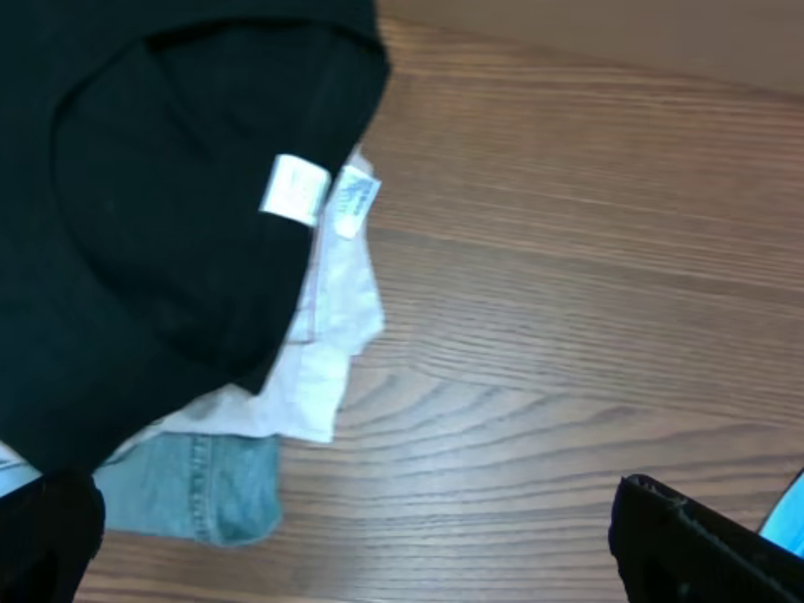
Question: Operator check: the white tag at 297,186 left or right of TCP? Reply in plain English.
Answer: Looks like left.

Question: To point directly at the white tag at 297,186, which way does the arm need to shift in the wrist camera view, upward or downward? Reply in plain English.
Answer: Go up.

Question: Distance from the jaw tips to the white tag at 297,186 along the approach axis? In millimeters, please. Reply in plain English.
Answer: About 159 mm along the axis.

